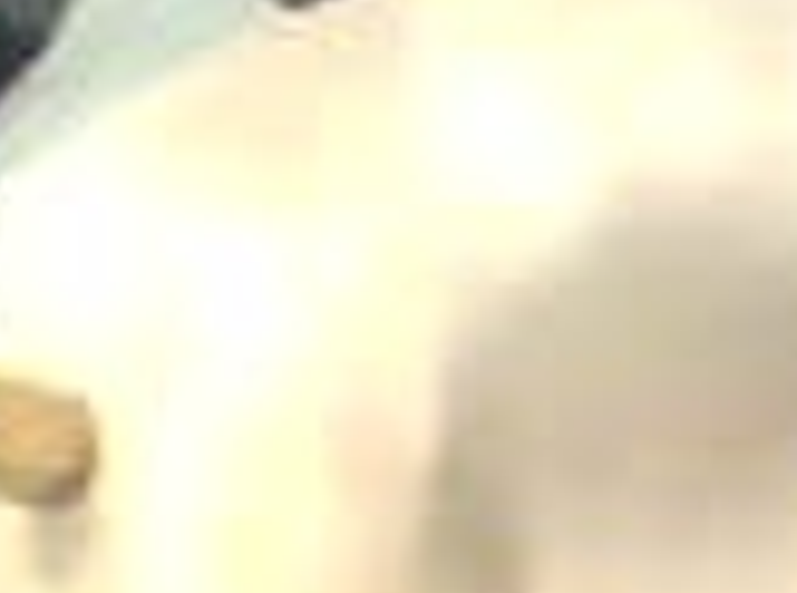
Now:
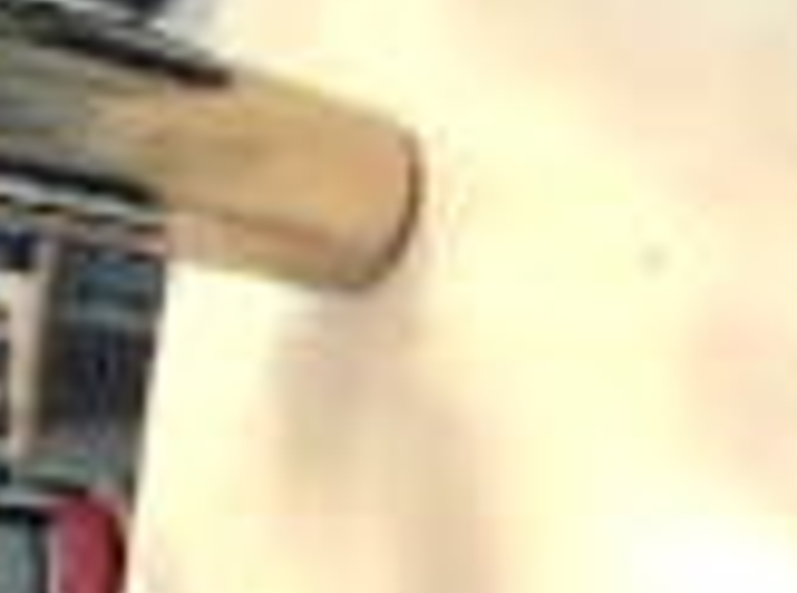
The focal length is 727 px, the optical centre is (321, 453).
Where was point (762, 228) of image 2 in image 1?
[261, 486]
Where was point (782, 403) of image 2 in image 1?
[270, 576]
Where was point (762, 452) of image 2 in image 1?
out of view
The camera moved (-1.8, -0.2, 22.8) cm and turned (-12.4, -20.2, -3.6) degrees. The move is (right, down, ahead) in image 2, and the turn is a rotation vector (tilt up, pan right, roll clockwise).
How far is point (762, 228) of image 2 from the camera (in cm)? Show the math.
Match in image 1: (261, 486)
Lens distortion: too large to triangulate
Depth by eye ~ 20.4 cm
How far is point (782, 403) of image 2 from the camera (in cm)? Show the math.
Match in image 1: (270, 576)
Lens distortion: too large to triangulate
Depth by eye ~ 19.7 cm
